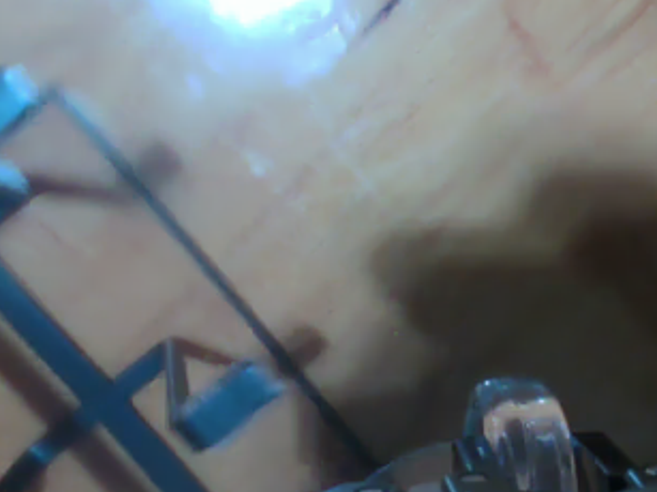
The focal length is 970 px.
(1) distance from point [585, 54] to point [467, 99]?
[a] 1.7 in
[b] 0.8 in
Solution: a
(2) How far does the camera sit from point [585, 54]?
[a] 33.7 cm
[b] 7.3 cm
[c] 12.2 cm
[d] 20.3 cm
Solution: a
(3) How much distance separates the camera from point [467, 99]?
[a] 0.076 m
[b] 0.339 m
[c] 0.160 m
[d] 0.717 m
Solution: b
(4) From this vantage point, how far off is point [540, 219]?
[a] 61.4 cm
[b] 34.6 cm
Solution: b
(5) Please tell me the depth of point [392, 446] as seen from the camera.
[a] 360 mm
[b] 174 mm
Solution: a
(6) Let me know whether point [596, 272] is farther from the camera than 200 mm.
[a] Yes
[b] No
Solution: a
